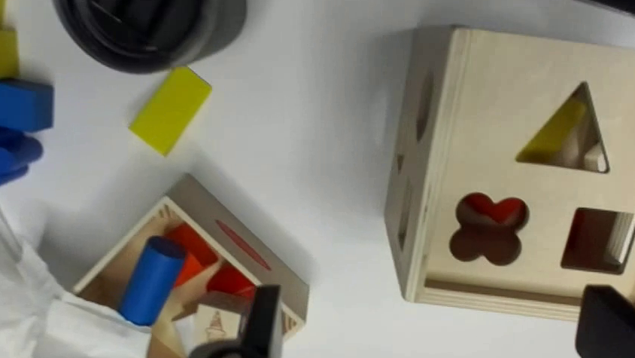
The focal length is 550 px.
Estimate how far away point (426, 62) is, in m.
0.314
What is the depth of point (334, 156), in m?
0.412
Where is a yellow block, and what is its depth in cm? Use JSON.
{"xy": [161, 122], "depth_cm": 39.0}
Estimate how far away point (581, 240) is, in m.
0.323
